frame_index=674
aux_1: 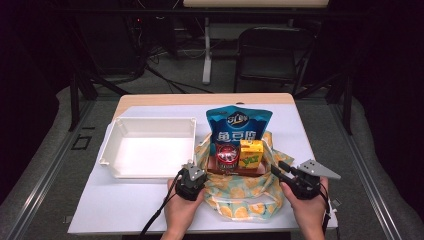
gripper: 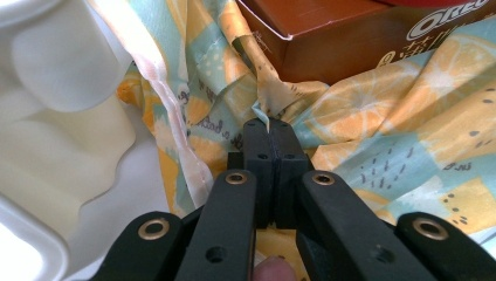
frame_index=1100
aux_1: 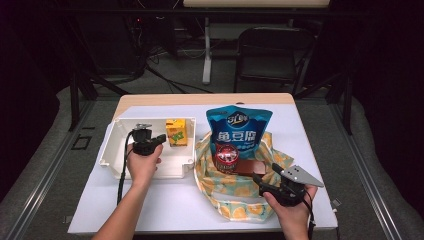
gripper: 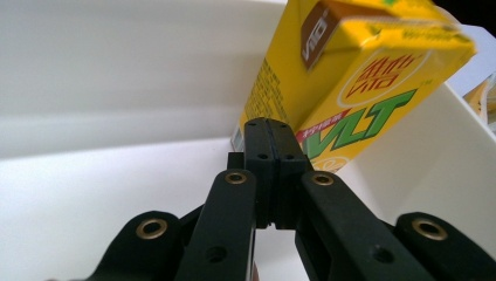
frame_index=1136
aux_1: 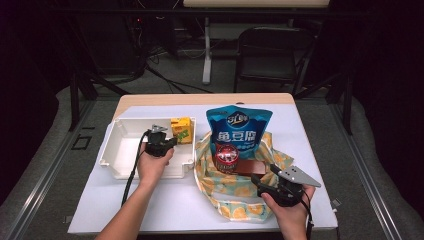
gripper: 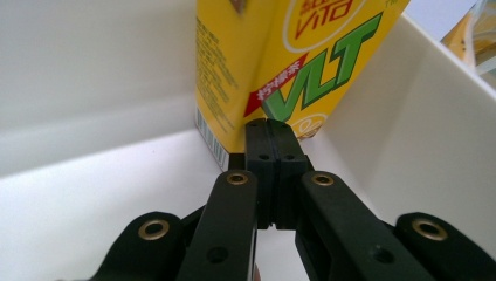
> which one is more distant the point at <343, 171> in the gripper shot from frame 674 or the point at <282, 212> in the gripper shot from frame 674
That's the point at <343, 171> in the gripper shot from frame 674.
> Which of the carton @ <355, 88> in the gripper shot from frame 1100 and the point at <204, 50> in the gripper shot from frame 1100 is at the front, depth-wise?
the carton @ <355, 88> in the gripper shot from frame 1100
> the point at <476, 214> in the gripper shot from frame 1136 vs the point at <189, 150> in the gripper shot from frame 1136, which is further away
The more distant is the point at <189, 150> in the gripper shot from frame 1136.
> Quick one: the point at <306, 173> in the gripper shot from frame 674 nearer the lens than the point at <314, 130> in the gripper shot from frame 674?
yes
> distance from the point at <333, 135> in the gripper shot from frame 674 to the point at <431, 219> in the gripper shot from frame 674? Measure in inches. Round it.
Close to 2 in.
